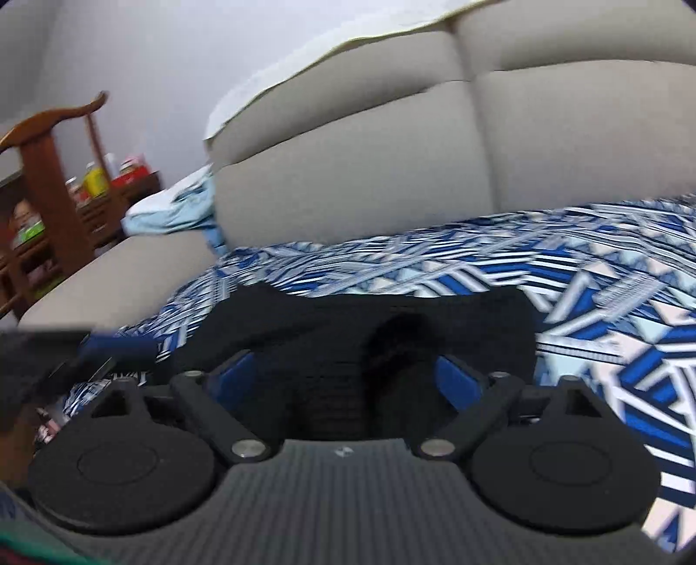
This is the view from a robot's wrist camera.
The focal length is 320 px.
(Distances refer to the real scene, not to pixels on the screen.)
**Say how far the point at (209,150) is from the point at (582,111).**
33.3 in

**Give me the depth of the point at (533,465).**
1.8 in

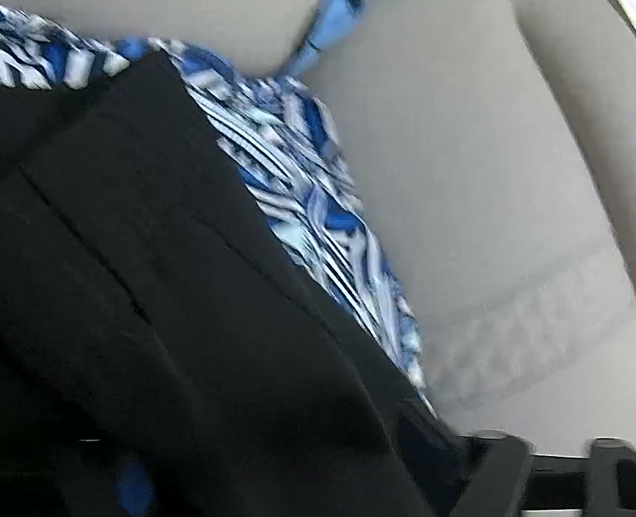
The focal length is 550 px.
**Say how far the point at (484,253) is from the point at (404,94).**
6.0 in

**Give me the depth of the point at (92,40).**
9.3 in

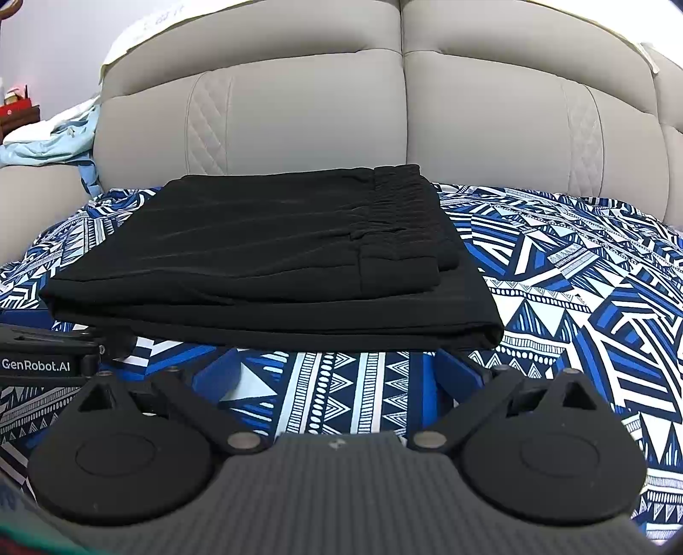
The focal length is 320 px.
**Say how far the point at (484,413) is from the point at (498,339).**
3.8 in

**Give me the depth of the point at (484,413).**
2.6 in

